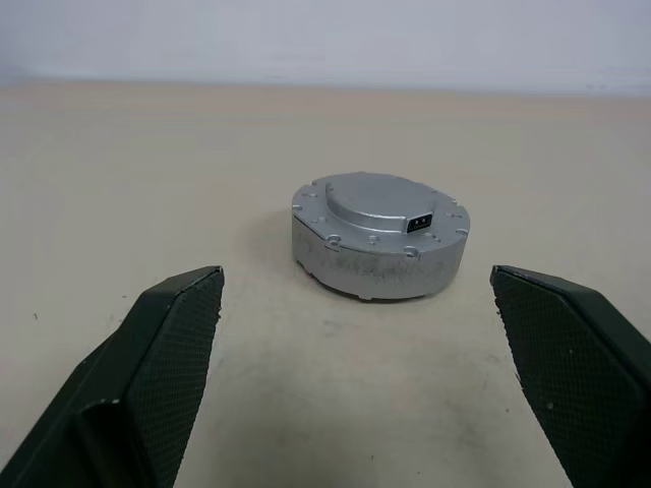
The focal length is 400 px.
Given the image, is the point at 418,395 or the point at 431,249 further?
the point at 431,249

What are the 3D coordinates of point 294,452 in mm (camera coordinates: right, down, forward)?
(-9, 63, 121)

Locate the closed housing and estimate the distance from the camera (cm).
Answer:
(378, 234), 17.8 cm

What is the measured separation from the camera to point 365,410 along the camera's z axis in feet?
0.448

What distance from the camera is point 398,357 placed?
0.158 meters

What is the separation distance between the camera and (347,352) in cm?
15.9

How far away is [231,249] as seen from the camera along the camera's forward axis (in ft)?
0.711

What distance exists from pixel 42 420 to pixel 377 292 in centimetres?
14.0

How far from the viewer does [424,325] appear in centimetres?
17.5

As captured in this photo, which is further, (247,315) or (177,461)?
(247,315)

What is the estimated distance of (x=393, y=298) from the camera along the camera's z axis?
18.3cm

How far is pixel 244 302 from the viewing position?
0.181 metres

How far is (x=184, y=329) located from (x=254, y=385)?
0.248 ft

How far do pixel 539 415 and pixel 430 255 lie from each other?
0.097m

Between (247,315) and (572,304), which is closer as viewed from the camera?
(572,304)

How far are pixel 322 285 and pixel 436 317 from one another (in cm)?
5.5

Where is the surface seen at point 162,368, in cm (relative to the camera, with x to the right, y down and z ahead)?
(-2.6, 2.0, 6.5)

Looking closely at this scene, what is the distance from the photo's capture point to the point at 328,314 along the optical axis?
17.7 cm
